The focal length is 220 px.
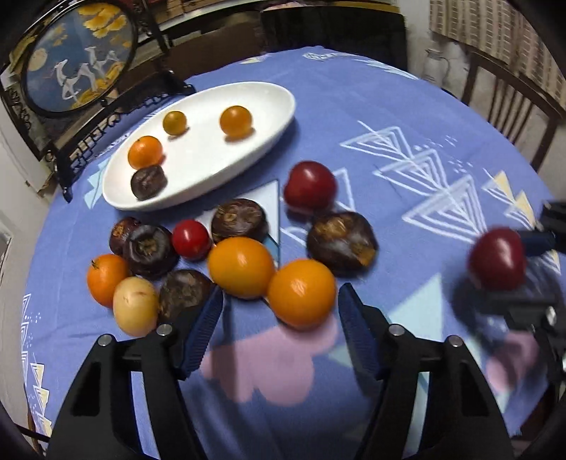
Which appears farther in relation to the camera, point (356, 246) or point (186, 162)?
point (186, 162)

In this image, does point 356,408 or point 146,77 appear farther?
point 146,77

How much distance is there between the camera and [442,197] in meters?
0.144

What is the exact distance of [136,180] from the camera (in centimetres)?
18.3

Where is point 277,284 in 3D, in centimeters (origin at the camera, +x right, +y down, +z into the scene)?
(-0.1, 2.6, 10.5)

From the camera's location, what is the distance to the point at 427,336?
95 millimetres

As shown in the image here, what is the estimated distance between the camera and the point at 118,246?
0.157 meters

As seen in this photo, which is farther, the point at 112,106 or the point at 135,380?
the point at 112,106

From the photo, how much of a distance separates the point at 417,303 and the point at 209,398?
0.453 ft

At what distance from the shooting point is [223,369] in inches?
4.24

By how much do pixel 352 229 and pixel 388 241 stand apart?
3.5 centimetres

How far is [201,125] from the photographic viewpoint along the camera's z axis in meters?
0.268

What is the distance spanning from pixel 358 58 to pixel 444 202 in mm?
449

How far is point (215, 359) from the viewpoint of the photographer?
11.2 cm

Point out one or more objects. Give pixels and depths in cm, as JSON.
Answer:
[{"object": "orange", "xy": [301, 291], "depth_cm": 9.9}]

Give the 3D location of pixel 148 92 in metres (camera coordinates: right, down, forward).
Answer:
(-0.324, -0.345, 0.378)

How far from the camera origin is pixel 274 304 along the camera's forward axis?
105 mm

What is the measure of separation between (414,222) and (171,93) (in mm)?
600
